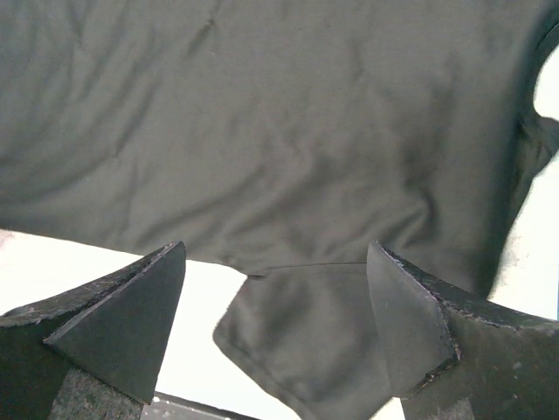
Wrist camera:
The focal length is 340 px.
The scene depth at point (366, 23) is 0.236 m.
The actual distance between point (483, 399) and point (86, 382) is close to 0.083 m.
Seen from the camera, point (297, 34) lies at a depth of 0.253 m.
The camera is separated from point (111, 84) by 0.317 m.
Between point (375, 395) and point (63, 346), the one closer to the camera is point (63, 346).
